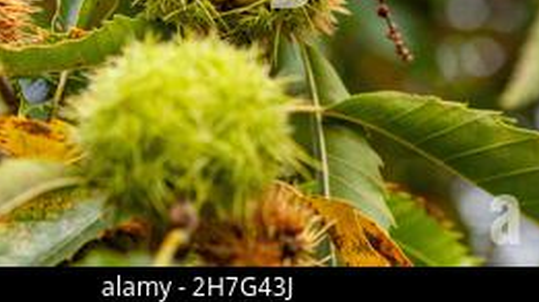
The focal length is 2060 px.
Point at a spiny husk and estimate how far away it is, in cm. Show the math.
Position in the image: (184, 129)
Edge pixels: (77, 129), (290, 129)
Apparent size = 290 - 77 = 213 px
Physical size ≈ 5.7 cm
Distance from the camera = focal length * physical size / apparent size = 2060 * 5.7 / 213 = 55.1 cm
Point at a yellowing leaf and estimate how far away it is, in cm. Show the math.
Position in the image: (358, 236)
Edge pixels: (308, 197), (409, 265)
Apparent size = sqrt((409 - 308)^2 + (265 - 197)^2) = 122 px
Physical size ≈ 3.6 cm
Distance from the camera = focal length * physical size / apparent size = 2060 * 3.6 / 122 = 60.8 cm
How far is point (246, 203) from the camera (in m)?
0.56
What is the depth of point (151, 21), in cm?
64.8
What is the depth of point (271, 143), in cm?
56.3
